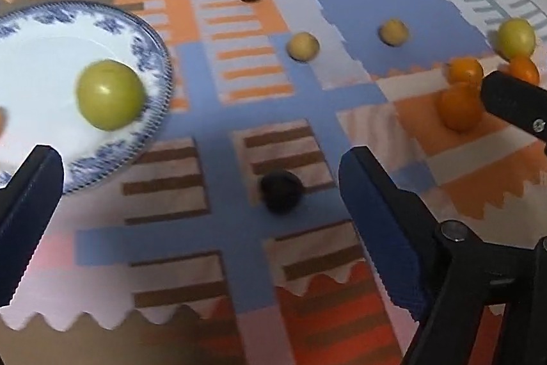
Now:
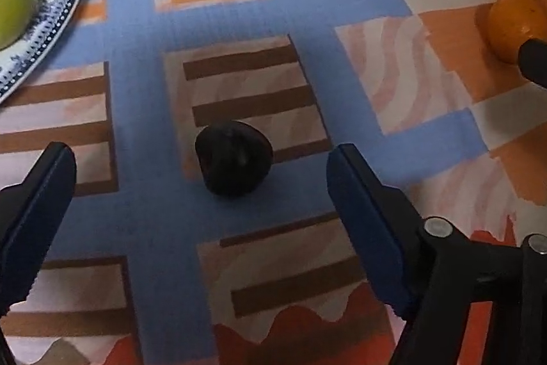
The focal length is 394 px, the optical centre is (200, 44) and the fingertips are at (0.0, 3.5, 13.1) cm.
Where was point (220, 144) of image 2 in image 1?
[275, 181]
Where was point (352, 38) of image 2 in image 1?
[347, 120]
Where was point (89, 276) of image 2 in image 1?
[197, 264]
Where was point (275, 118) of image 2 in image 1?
[302, 169]
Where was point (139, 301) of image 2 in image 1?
[230, 275]
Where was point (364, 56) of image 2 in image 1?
[355, 131]
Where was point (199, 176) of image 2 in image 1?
[260, 202]
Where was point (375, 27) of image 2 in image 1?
[362, 112]
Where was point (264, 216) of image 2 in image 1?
[300, 223]
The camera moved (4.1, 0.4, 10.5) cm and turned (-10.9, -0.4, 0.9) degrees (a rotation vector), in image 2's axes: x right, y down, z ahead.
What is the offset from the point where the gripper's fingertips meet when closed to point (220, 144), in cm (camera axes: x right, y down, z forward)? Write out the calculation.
In image 1: (275, 181)
Lens distortion: too large to triangulate
Depth by eye ≈ 12.8 cm
Right of the camera = (x − centre x) × depth / focal length = (220 − 200) × 12.8 / 394 = 0.6 cm
Down from the camera = (y − centre y) × depth / focal length = (144 − 44) × 12.8 / 394 = 3.2 cm
Offset = (right, down, depth) − fingertips = (0.6, 3.2, 12.8) − (0.0, 3.5, 13.1) = (0.6, -0.3, -0.3) cm
Would closing now pinch that exact spot? yes
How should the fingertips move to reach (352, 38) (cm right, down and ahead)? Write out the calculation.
In image 1: (347, 120)
Lens distortion: small
With the camera's turn undone = (347, 120) rotated by (10.9, 0.4, -0.9) degrees = (348, 42)
Disparity in x = 348 − 352 = -4 px, too small to triangulate
Depth by eye ≈ 18.3 cm
Right of the camera ≈ 7.5 cm
Down from the camera ≈ -0.3 cm
Offset = (right, down, depth) − fingertips = (7.5, -0.3, 18.3) − (0.0, 3.5, 13.1) = (7.5, -3.8, 5.2) cm
Would closing now pinch that exact spot? no
